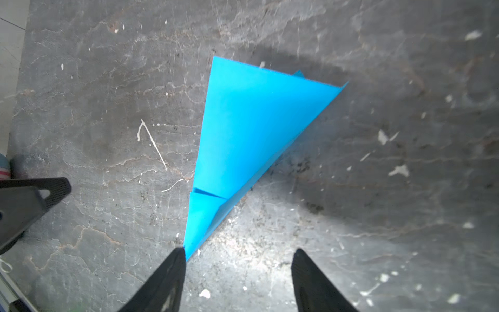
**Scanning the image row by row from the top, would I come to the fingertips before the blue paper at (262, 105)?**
No.

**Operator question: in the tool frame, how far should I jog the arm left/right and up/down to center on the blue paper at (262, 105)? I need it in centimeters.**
The gripper should go 1.8 cm right and 6.1 cm up.

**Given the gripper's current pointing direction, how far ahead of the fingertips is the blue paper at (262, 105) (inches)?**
2.6 in or so.

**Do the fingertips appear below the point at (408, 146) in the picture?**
Yes.

